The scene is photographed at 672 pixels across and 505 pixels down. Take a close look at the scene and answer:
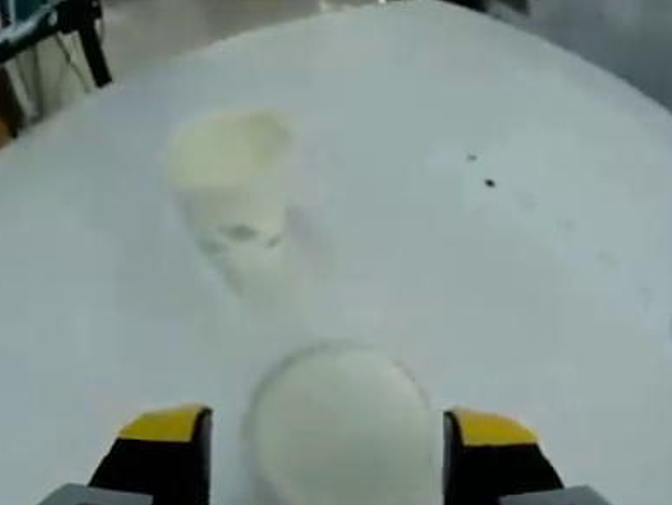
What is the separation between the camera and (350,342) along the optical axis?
19.4 centimetres

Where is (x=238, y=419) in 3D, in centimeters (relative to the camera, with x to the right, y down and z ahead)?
(-4.8, 8.4, 16.5)

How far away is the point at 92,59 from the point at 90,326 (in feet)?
1.911

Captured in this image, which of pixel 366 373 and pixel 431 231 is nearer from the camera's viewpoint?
pixel 366 373

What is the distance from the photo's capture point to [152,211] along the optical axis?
0.258 metres

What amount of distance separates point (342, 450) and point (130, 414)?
0.375ft

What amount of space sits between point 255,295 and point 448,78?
14.70 inches

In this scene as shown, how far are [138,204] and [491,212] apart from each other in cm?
27.8

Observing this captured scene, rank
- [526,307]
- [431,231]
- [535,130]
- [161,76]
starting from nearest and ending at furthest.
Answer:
[526,307] → [431,231] → [535,130] → [161,76]

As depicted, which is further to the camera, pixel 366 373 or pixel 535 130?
pixel 535 130

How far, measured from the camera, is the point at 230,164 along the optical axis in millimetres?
175

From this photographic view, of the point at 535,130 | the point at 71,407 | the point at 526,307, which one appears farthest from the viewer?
the point at 535,130

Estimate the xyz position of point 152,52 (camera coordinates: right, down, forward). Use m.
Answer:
(-1.684, -1.861, 2.712)

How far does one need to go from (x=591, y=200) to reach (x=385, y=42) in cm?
39.1

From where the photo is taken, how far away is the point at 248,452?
15.4 centimetres

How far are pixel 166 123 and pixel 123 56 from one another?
3574mm

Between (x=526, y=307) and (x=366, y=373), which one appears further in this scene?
(x=526, y=307)

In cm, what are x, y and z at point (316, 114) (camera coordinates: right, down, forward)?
(-1.9, -13.6, 34.3)

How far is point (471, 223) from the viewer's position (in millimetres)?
250

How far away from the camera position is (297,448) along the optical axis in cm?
15.6

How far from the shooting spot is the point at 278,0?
367.3 centimetres

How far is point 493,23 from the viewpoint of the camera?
659mm

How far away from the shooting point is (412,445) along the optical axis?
15.6cm
